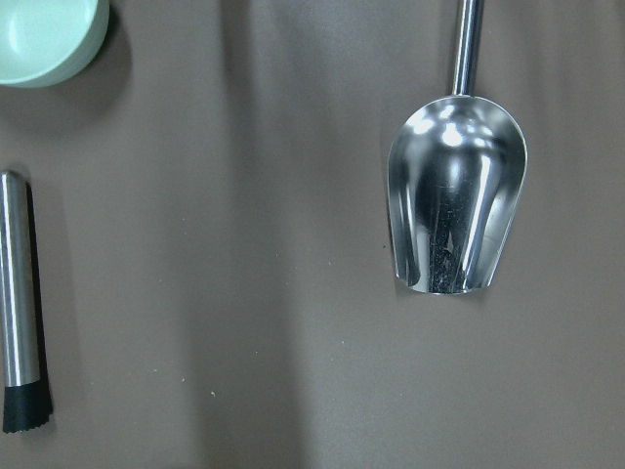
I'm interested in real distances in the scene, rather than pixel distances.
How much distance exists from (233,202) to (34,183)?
0.171m

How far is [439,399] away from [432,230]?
13.4 cm

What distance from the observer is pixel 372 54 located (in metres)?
0.362

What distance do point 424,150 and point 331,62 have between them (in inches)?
4.36

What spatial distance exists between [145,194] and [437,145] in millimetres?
234

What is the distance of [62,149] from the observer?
0.378m

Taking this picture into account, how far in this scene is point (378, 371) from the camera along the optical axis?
356 mm

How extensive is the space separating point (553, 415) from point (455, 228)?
0.544 ft

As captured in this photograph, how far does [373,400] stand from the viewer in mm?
355

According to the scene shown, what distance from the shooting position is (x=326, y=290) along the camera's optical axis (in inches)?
14.18

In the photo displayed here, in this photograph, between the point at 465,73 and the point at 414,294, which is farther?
the point at 414,294

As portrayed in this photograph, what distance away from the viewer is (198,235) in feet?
1.208

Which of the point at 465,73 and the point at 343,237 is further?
the point at 343,237

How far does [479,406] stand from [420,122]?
0.726 feet

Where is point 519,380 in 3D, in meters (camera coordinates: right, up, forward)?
(0.158, -0.114, 0.348)

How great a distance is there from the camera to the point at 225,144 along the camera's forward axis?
1.209ft

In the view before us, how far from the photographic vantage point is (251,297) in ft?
1.195

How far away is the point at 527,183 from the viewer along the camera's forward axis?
35.3 centimetres

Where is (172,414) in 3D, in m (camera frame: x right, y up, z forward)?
(-0.115, -0.147, 0.366)

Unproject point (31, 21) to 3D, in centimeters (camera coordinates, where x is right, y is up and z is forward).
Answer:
(-23.4, 17.6, 37.3)
